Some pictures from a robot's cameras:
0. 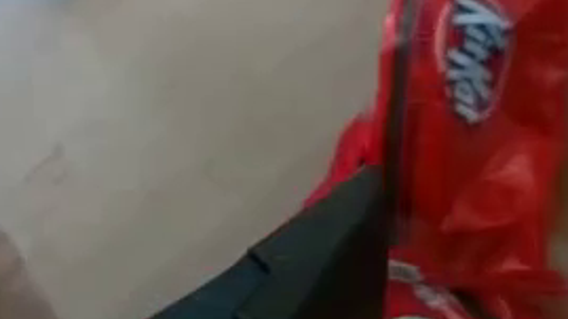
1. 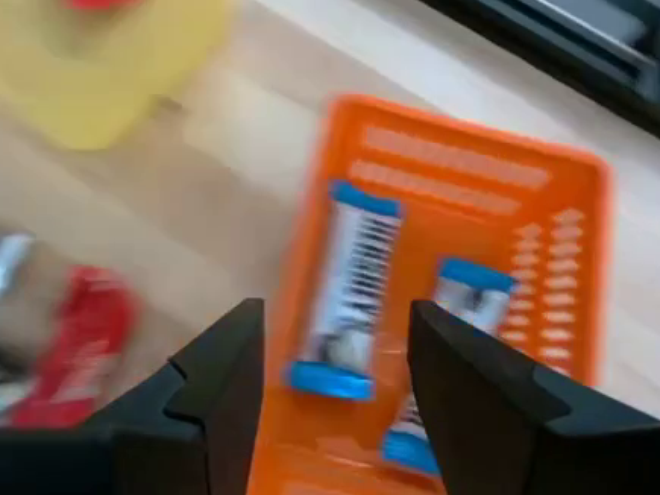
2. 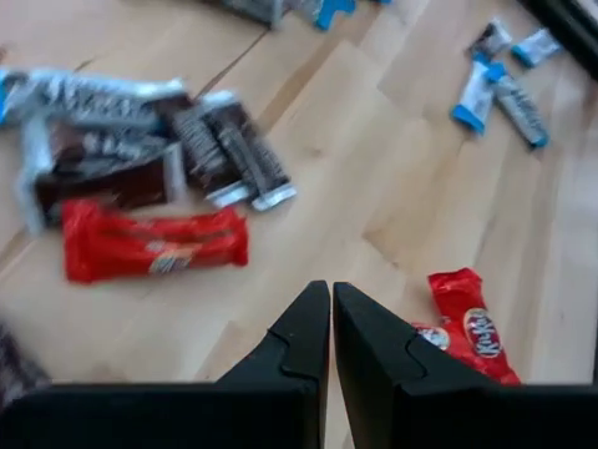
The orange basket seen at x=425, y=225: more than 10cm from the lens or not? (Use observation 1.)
Yes
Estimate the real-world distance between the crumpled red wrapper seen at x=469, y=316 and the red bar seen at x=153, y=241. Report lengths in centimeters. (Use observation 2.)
Around 19.4cm
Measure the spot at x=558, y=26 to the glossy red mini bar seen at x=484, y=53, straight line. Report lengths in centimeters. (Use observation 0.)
Around 1.4cm
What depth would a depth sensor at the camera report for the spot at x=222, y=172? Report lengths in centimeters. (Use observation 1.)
Around 23.6cm
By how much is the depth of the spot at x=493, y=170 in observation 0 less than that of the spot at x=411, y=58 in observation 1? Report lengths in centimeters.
15.3cm
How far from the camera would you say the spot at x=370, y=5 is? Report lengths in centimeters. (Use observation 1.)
Around 26.8cm
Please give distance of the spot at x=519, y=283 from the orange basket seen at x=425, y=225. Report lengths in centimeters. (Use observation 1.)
Around 4.9cm
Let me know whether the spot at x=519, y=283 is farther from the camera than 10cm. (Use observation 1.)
Yes
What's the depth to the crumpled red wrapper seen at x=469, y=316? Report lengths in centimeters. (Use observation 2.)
Around 25.5cm
